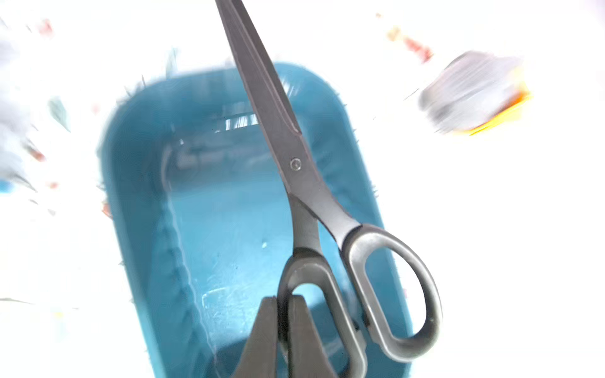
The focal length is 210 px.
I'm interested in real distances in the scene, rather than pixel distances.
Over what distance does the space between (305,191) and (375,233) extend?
0.114 feet

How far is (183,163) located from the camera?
7.27 inches

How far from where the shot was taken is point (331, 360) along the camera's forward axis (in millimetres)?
57

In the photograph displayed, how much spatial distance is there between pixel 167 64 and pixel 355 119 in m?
0.18

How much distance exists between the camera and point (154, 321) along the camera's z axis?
0.13m

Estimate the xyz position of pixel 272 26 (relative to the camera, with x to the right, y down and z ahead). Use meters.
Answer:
(-0.016, -0.149, 0.209)

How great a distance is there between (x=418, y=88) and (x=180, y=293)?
0.31 m

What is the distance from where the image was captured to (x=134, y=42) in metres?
0.18

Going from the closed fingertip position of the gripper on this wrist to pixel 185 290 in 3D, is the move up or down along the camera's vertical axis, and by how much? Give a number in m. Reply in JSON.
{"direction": "down", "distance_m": 0.029}

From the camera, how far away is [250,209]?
7.66 inches

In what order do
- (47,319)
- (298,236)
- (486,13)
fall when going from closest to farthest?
(298,236), (47,319), (486,13)

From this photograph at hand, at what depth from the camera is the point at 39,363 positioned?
0.15 meters

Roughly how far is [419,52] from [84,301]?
1.286 feet

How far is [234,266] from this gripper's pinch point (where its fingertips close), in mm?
105

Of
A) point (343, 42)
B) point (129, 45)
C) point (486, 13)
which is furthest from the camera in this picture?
point (486, 13)

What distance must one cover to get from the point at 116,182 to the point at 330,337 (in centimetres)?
20.5

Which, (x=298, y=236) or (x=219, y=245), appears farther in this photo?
(x=219, y=245)

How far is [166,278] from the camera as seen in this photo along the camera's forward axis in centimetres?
15.7

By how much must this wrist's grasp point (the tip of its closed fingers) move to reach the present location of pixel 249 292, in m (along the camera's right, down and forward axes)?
(-0.035, 0.037, 0.092)

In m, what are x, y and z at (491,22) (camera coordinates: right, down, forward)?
(0.274, -0.209, 0.286)

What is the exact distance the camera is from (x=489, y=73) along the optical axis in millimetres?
206

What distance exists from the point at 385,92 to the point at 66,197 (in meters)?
0.30

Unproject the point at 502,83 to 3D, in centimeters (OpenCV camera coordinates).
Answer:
(20.7, -9.4, 20.5)

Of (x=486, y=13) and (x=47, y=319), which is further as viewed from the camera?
(x=486, y=13)

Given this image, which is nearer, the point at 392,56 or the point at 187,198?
the point at 187,198

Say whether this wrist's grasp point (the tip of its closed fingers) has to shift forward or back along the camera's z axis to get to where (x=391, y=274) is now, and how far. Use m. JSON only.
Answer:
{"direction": "forward", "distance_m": 0.080}

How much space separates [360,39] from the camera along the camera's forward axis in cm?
23.1
